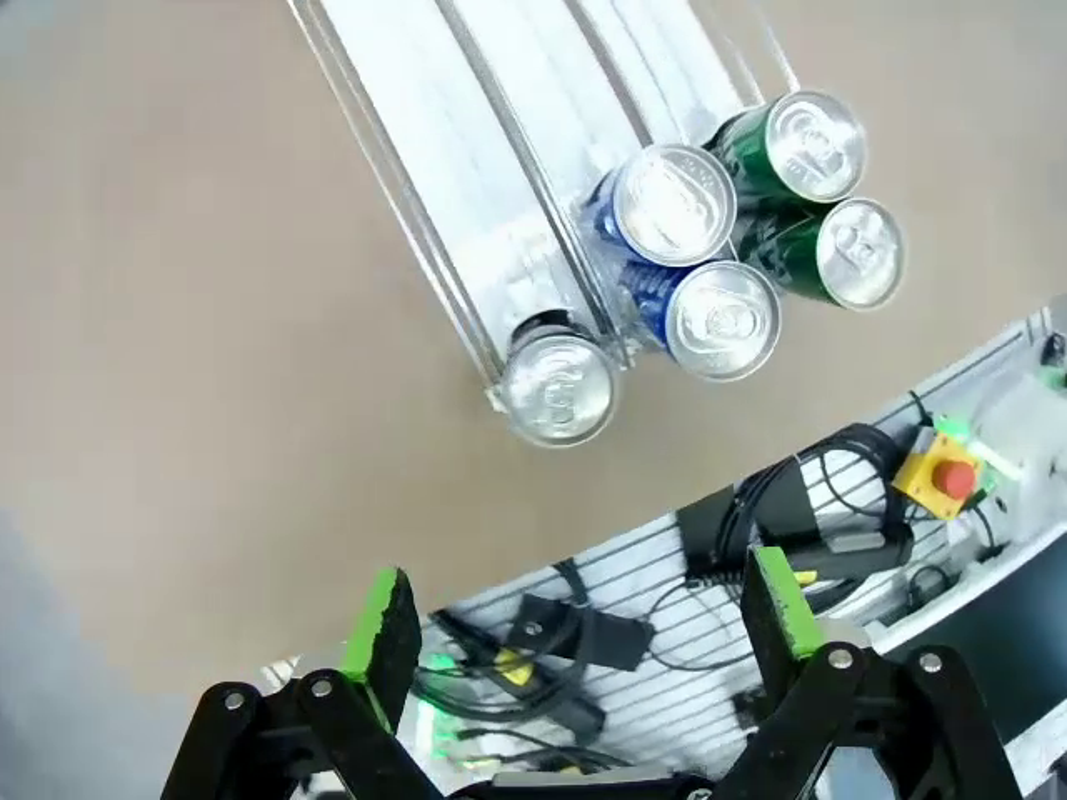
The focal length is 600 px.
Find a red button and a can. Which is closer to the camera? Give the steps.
Red button: at (954, 475), depth ≈ 47.4 cm
Can: at (712, 315), depth ≈ 24.3 cm
Comparison: 24.3 < 47.4
Answer: can
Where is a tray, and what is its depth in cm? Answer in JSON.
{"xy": [490, 109], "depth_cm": 34.2}
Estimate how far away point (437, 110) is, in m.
0.341
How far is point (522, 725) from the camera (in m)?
0.626
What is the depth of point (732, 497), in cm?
56.9
